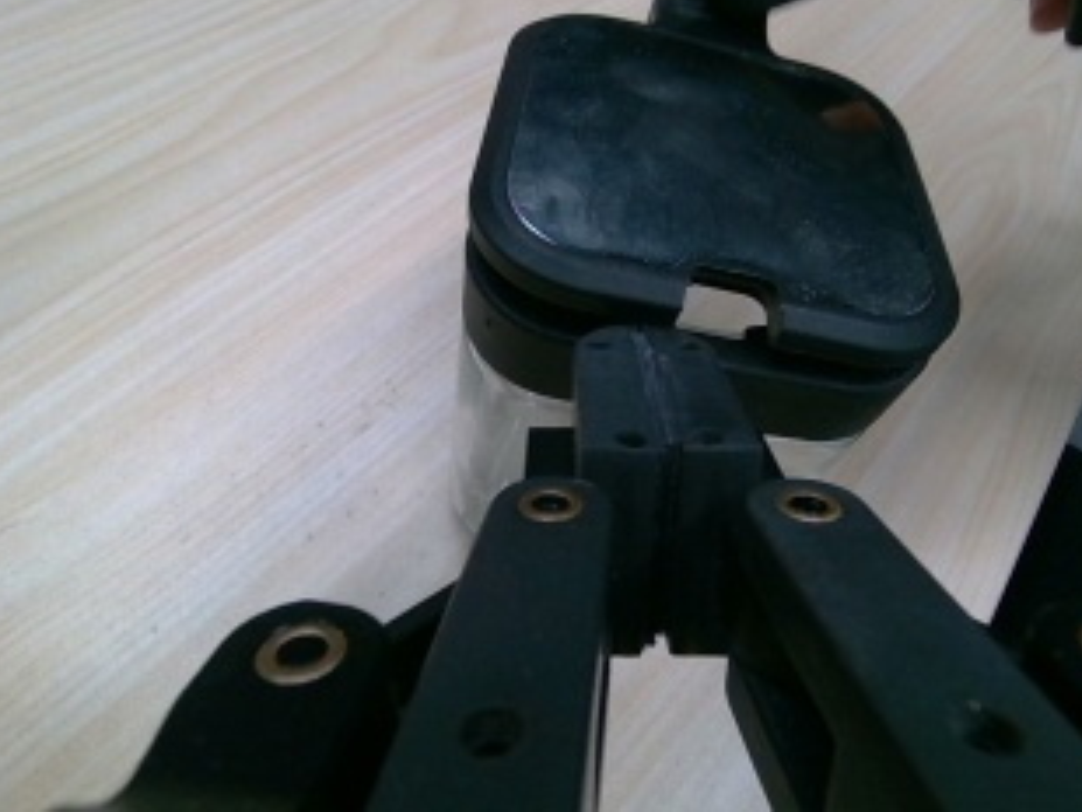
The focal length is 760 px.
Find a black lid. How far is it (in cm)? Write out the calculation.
Pixel: (691, 162)
Opposite edges: (483, 144), (938, 229)
Span in pixels = sqrt((938 - 483)^2 + (229 - 144)^2) = 463 px
True span ≈ 7.6 cm
Depth = focal length * true span / span in pixels = 760 * 7.6 / 463 = 12.5 cm
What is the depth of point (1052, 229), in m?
0.282
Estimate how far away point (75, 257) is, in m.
0.198
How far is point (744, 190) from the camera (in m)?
0.125
